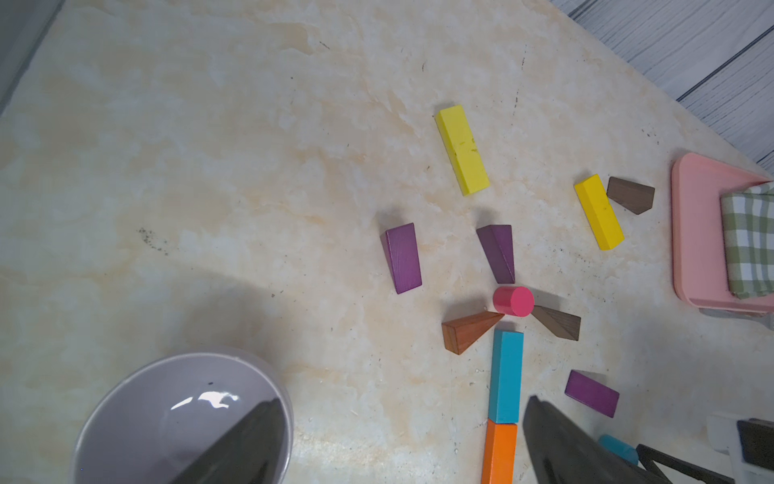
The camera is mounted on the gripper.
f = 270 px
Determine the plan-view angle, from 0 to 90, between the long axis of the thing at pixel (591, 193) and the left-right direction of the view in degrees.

64 degrees

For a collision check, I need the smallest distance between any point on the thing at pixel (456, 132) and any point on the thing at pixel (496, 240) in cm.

3.7cm

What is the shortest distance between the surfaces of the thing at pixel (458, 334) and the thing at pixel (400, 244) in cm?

4.5cm

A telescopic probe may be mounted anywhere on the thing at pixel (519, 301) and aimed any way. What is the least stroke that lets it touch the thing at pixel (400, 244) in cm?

8.9cm

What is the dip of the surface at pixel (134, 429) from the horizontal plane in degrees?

66 degrees

